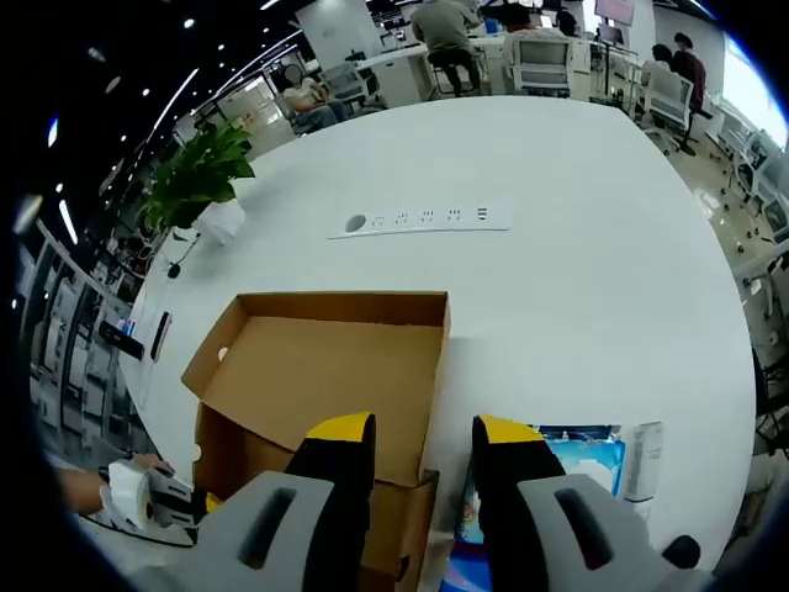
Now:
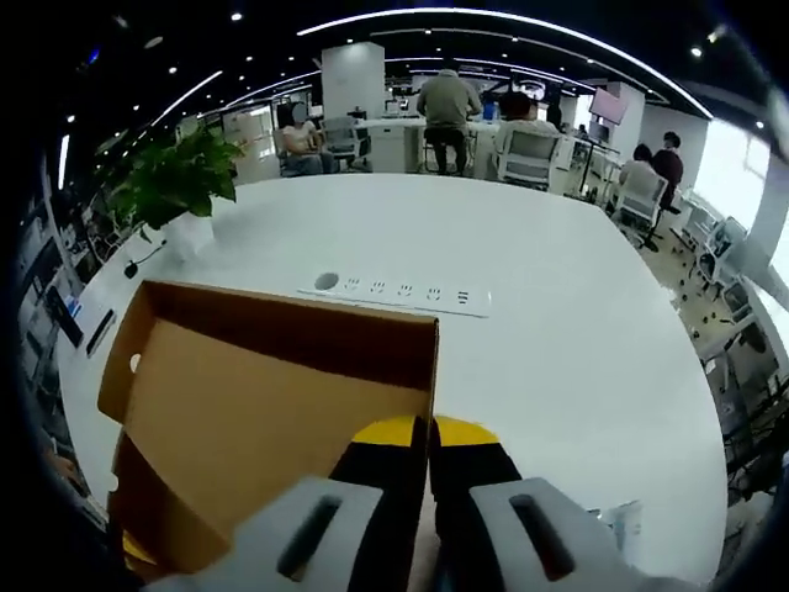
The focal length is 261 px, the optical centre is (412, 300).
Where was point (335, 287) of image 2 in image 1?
[364, 227]
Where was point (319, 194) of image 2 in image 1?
[334, 144]
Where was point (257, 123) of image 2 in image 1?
[255, 95]
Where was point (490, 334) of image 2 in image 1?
[511, 247]
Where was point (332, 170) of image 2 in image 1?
[345, 116]
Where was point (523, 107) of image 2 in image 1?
[523, 17]
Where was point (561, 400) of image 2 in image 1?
[585, 308]
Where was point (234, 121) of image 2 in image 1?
[231, 102]
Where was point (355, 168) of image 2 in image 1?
[369, 106]
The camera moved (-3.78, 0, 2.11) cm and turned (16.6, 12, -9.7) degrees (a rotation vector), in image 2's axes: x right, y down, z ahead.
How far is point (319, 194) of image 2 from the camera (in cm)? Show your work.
In image 1: (334, 144)
Lens distortion: too large to triangulate
Depth ≈ 68.9 cm
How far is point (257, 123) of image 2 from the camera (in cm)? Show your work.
In image 1: (255, 95)
Lens distortion: too large to triangulate
Depth ≈ 392.1 cm
